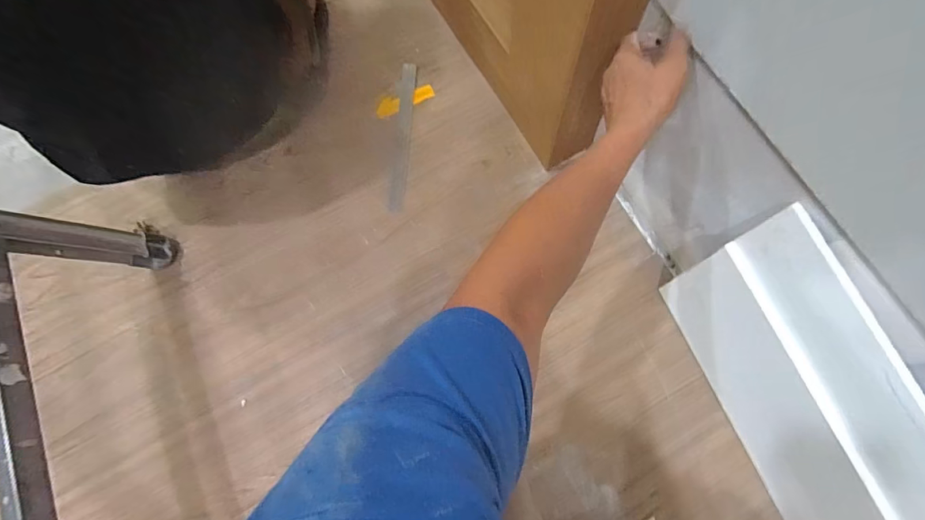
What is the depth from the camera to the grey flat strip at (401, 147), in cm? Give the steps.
Edge pixels: (409, 63), (395, 211)
Physical span across the line of sight ≈ 26.6 cm
Apparent span = √((409 − 395)² + (211 − 63)²) = 149 px
Focal length ≈ 440 px
Distance from the camera = focal length × physical span ÷ apparent span = 440 × 26.6 ÷ 149 = 78.6 cm
